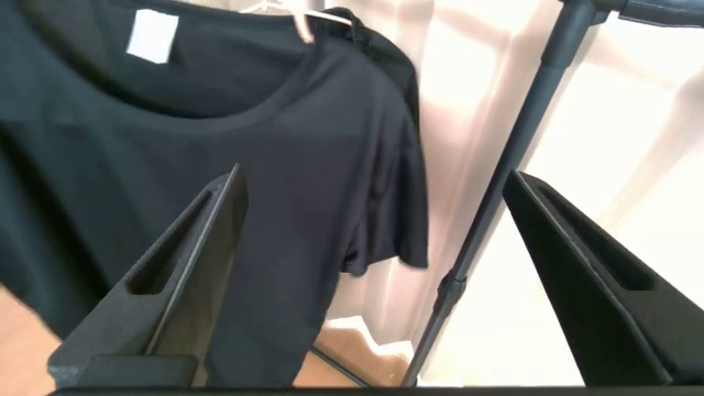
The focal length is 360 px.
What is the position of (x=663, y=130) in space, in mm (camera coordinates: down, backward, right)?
(-77, -381, 345)

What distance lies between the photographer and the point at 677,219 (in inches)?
16.89

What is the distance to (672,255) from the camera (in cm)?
45.7

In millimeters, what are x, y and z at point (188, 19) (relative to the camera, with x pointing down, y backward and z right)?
(-206, -395, -183)

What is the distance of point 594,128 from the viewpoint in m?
0.41

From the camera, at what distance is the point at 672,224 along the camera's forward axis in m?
0.43

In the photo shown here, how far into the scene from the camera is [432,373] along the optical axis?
108.9 centimetres

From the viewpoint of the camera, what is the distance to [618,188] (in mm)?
452

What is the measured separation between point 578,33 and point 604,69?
20.1cm

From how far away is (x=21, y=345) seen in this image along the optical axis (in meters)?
1.03

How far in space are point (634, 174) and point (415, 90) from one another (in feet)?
0.98

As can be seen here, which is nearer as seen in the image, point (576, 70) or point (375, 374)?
point (576, 70)

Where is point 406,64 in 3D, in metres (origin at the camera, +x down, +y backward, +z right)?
(-0.184, -0.476, 0.077)

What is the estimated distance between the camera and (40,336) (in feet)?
3.48

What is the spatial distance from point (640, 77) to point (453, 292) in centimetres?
31.3

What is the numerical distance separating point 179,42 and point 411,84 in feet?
0.98

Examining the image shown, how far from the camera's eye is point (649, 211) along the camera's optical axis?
0.45 metres

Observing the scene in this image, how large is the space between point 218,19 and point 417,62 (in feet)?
0.86

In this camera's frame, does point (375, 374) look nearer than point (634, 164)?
No

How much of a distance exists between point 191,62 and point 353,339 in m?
1.06
